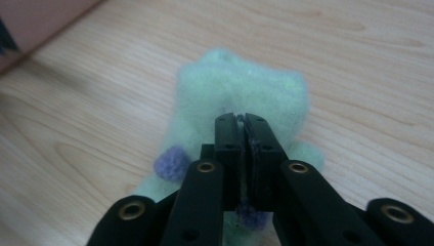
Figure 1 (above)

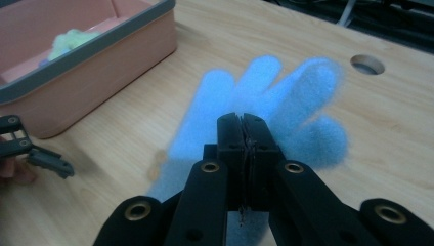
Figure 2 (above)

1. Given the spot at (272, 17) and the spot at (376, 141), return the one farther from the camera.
the spot at (272, 17)
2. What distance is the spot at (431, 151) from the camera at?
25.4 centimetres
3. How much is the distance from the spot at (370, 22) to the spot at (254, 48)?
158.7 centimetres
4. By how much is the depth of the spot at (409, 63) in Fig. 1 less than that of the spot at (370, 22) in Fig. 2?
130.7 centimetres
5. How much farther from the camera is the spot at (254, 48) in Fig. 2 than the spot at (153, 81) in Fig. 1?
20.3 centimetres
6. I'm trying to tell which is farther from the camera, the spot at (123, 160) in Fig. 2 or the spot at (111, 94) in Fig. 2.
the spot at (111, 94) in Fig. 2
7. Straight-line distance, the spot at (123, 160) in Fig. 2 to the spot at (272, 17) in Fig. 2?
37.6 centimetres
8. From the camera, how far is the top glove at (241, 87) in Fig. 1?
9.6 centimetres
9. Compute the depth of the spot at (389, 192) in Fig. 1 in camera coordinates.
13.2 centimetres
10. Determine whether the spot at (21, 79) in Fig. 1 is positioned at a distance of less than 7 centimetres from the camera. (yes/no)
no
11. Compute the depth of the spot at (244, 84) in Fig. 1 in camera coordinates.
9.6 centimetres
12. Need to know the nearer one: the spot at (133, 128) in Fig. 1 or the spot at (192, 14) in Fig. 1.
the spot at (133, 128) in Fig. 1
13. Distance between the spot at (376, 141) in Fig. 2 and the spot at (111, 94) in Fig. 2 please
34.6 centimetres
